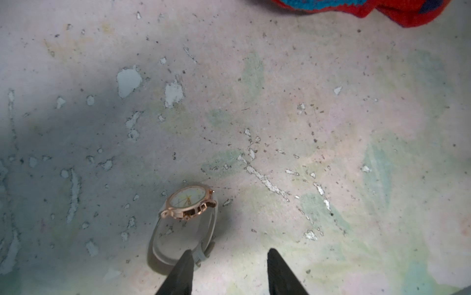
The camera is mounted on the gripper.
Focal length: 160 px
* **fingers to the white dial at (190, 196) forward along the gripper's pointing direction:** 3 cm
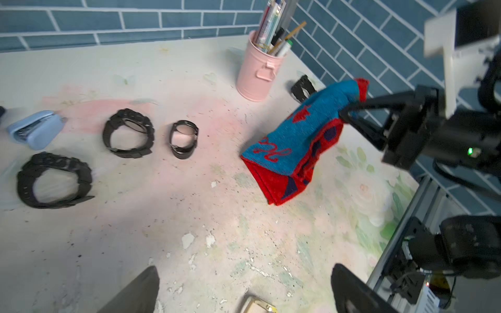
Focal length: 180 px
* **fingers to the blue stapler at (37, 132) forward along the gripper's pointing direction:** 19 cm
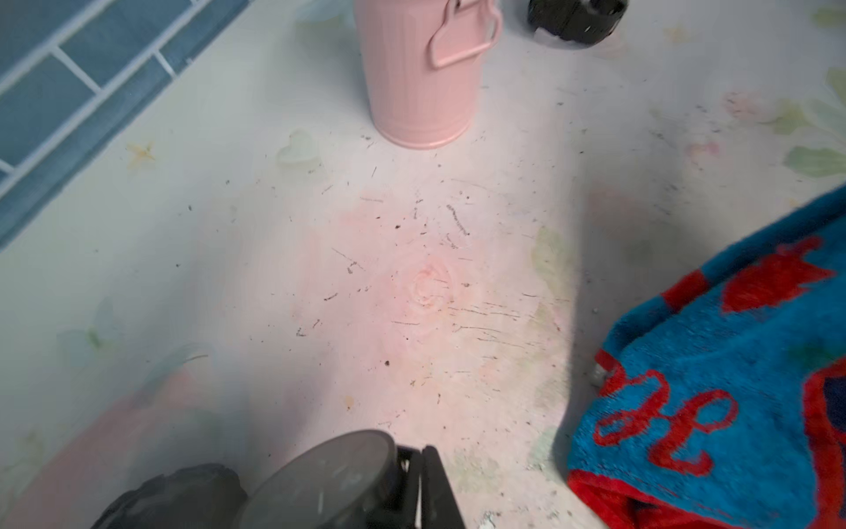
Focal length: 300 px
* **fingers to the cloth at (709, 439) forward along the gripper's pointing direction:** 4 cm
